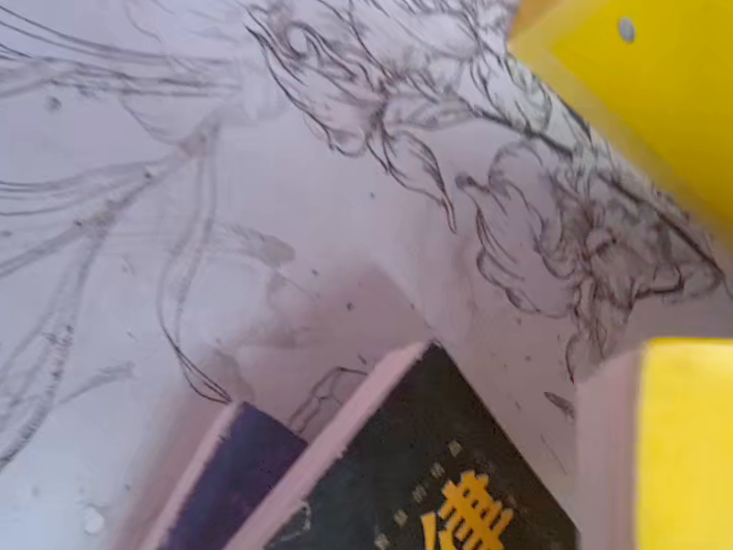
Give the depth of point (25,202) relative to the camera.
Maybe 196 mm.
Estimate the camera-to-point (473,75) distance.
That's 276 mm.
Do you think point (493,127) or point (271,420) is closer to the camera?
point (271,420)
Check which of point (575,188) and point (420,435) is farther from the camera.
Point (575,188), it's more distant.
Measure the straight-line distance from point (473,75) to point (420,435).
They're about 144 mm apart.
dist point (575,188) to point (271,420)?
roughly 163 mm
